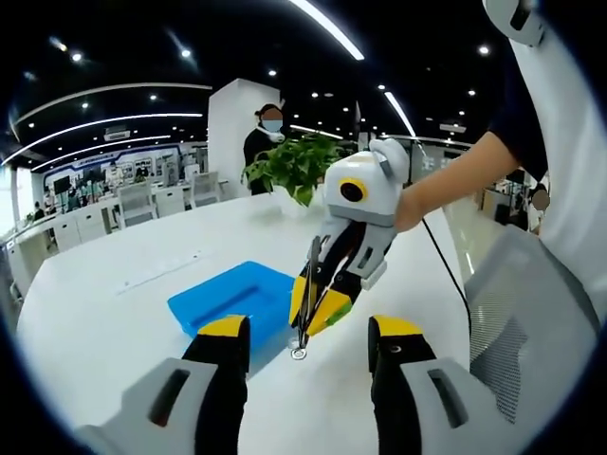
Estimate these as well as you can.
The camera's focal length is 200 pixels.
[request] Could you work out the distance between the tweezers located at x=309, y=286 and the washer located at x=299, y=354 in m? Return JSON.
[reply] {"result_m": 0.106}
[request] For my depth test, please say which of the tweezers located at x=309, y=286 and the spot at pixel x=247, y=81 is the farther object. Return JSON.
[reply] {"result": "spot at pixel x=247, y=81"}
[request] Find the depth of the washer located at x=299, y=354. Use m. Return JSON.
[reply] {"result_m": 0.210}
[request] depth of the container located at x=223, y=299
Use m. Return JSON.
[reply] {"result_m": 0.289}
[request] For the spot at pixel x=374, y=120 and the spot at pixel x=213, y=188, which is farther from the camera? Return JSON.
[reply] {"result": "spot at pixel x=374, y=120"}
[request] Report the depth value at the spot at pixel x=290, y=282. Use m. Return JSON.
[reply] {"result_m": 0.287}
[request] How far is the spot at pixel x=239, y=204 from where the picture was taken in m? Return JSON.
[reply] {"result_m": 1.077}
